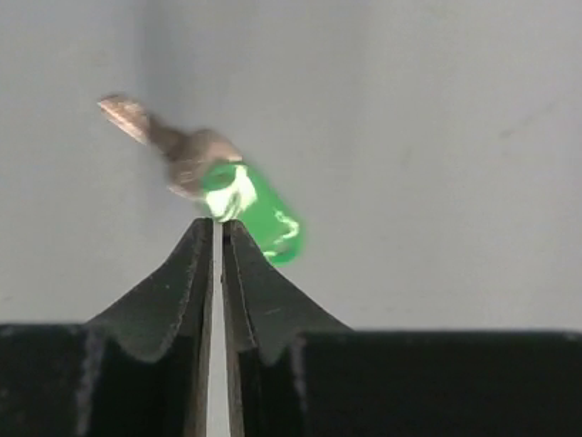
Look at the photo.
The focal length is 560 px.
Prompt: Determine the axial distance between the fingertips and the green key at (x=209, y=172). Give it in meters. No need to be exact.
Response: 0.05 meters from the fingertips.

